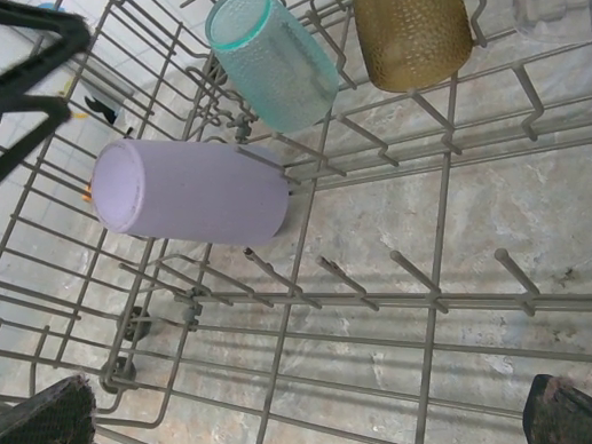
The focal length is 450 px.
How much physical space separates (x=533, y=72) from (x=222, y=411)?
349 millimetres

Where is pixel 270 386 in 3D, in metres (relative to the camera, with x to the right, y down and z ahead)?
(-0.018, 0.118, 0.317)

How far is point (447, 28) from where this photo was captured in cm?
27.5

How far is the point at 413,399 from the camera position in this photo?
0.880 ft

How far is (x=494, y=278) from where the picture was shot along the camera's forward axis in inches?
10.75

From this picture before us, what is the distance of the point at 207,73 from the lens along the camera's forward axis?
569mm

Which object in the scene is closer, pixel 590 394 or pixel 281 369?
pixel 590 394

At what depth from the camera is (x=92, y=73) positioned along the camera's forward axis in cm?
80.6

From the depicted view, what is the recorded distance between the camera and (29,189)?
403 millimetres

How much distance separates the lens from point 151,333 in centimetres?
45.6

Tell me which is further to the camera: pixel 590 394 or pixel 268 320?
pixel 268 320

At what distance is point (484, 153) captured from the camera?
0.315 m

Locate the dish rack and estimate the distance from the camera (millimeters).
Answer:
[432, 304], 244 millimeters

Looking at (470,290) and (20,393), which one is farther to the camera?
(20,393)

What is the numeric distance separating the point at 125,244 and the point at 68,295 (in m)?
0.134

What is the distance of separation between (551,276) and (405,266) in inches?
3.23

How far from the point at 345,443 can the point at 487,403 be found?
0.095 metres

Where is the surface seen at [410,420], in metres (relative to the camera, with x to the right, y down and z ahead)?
(0.069, 0.120, 0.266)
